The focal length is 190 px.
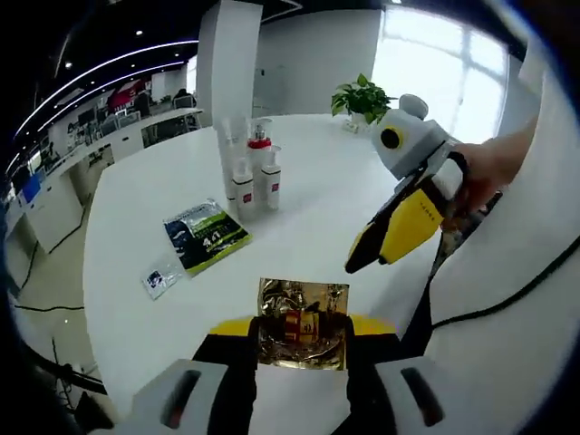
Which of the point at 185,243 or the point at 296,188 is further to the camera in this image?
the point at 296,188

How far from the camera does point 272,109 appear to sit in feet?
9.584

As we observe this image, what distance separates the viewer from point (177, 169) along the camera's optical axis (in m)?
0.482

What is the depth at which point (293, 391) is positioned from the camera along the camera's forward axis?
150 mm

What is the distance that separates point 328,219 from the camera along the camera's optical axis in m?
0.364

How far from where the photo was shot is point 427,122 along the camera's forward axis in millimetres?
131

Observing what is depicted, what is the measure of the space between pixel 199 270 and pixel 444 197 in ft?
0.969

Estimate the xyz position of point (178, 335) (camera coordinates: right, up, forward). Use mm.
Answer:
(-149, -131, 175)

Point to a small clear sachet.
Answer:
(163,277)

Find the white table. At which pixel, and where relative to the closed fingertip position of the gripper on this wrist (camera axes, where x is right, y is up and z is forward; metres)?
(308, 222), offset (0.021, 0.063, 0.227)

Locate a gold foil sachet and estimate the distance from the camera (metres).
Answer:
[302,319], 0.113 metres

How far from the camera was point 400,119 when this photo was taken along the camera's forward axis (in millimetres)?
143

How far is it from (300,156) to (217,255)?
0.444 m

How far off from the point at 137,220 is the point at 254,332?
402 millimetres

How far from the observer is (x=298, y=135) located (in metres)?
0.794

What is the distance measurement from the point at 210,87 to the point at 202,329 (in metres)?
2.823

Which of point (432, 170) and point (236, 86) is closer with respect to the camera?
point (432, 170)

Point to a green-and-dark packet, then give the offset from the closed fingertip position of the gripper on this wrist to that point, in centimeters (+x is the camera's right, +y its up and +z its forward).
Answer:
(206, 236), offset (-15.2, 3.8, 17.0)

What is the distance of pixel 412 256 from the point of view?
31.0cm

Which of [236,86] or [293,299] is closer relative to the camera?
[293,299]

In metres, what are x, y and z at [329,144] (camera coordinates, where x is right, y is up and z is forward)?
(0.127, 0.351, 0.731)
